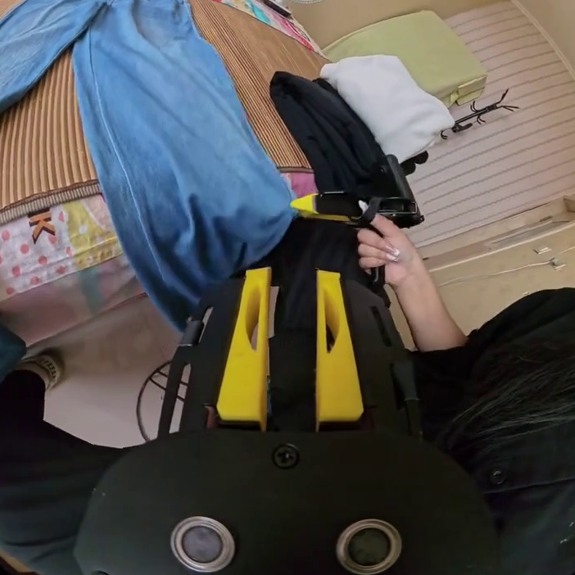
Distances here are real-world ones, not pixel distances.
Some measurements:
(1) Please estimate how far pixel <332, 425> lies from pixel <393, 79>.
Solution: roughly 80.4 cm
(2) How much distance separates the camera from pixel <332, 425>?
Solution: roughly 6.2 cm
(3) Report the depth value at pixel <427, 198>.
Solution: roughly 201.8 cm
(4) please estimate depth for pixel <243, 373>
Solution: roughly 7.4 cm
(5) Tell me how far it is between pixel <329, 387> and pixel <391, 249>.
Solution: roughly 26.9 cm
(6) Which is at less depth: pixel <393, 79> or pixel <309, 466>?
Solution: pixel <309, 466>
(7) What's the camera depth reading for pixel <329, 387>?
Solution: roughly 7.0 cm
